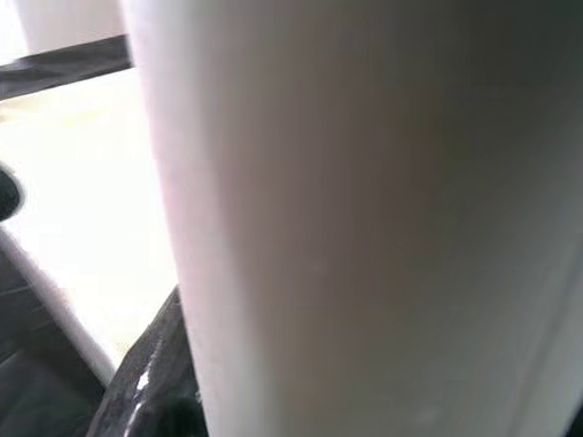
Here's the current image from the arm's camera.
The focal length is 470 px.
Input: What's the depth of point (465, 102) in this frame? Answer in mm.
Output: 39 mm
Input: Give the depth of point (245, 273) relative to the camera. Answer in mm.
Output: 51 mm
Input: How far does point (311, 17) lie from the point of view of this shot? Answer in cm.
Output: 3.7 cm
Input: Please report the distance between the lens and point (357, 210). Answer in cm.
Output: 4.3 cm
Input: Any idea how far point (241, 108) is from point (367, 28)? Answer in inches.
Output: 0.5 in
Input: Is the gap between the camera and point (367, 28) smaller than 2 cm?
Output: no
